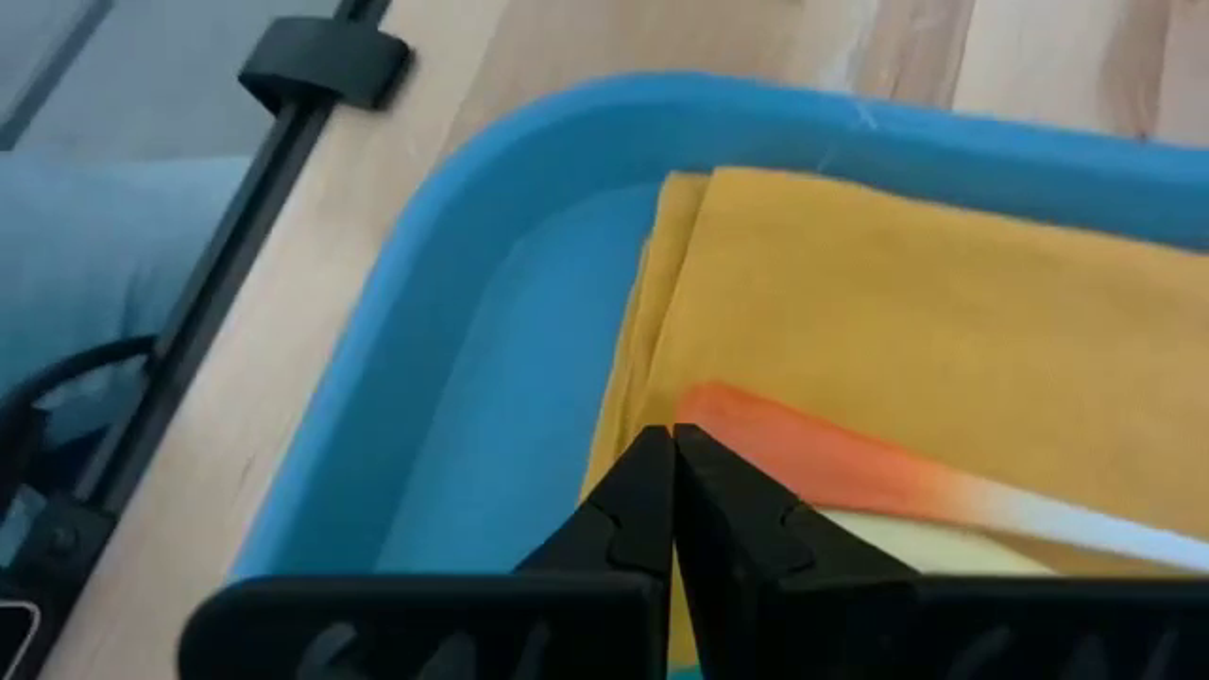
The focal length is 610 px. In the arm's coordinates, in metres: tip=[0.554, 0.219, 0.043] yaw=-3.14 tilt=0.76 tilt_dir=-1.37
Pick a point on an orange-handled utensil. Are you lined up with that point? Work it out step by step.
Orange-handled utensil: pixel (815, 463)
Where the gripper would land if lowered vertically: (676, 469)
Offset right in the image ≈ 0.028 m
Offset up in the image ≈ -0.001 m
Image right, in the arm's axes = (cos(yaw), sin(yaw)) = (cos(-3.14), sin(-3.14)) = (-1.000, -0.002)
Image up, in the arm's axes = (-sin(yaw), cos(yaw)) = (0.002, -1.000)
Move = offset right × image right + offset up × image up = 0.028 × (-1.000, -0.002) + (-0.001) × (0.002, -1.000) = (-0.028, 0.001) m
New position = tip + move = (0.554, 0.219) + (-0.028, 0.001) = (0.526, 0.220) m
Distance to move = √((-0.028)² + 0.001²) = 0.028 m
Lined up (within 0.02 m)? 0.028 ≥ 0.02, so no
